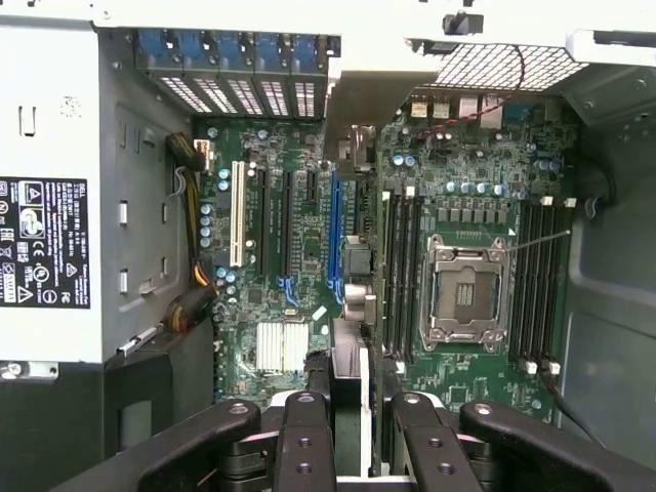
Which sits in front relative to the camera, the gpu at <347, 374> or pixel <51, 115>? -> gpu at <347, 374>
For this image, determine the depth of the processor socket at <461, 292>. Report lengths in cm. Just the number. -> 34.9
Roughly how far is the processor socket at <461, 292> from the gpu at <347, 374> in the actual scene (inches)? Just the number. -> 9.9
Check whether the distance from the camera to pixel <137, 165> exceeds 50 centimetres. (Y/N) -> N
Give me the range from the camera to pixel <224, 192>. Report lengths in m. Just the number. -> 0.335
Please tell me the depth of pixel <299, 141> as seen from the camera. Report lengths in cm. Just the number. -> 33.8
